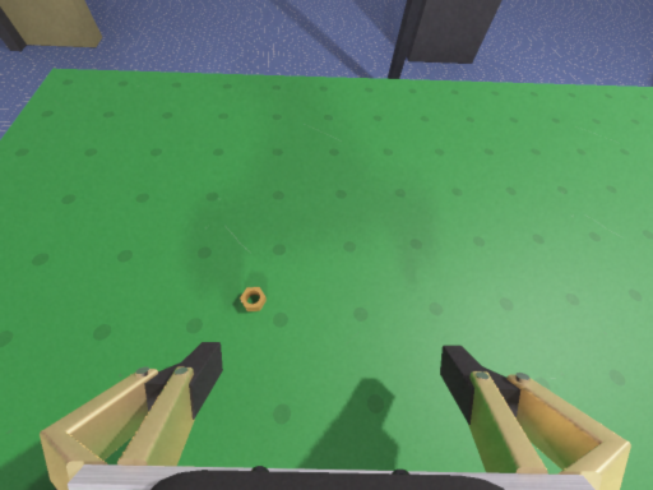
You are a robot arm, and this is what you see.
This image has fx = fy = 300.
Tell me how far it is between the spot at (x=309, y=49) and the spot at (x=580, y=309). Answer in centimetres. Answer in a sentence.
The actual distance between the spot at (x=309, y=49) and the spot at (x=580, y=309) is close to 222.8 centimetres.
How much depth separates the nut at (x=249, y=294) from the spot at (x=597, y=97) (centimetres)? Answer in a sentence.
Taking the nut at (x=249, y=294) as the reference, the spot at (x=597, y=97) is farther away by 17.2 centimetres.
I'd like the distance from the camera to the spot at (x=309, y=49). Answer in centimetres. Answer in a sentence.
From the viewpoint of this photo, the spot at (x=309, y=49) is 195.7 centimetres away.
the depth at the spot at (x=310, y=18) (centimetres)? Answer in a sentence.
The z-distance from the camera to the spot at (x=310, y=18) is 220.6 centimetres.
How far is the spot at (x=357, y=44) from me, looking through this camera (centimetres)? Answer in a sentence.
The camera is separated from the spot at (x=357, y=44) by 205.2 centimetres.
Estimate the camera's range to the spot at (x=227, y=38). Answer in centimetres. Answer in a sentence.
The range from the camera to the spot at (x=227, y=38) is 193.9 centimetres.
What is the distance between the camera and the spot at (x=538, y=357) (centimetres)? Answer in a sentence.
The distance from the camera to the spot at (x=538, y=357) is 17.9 centimetres.
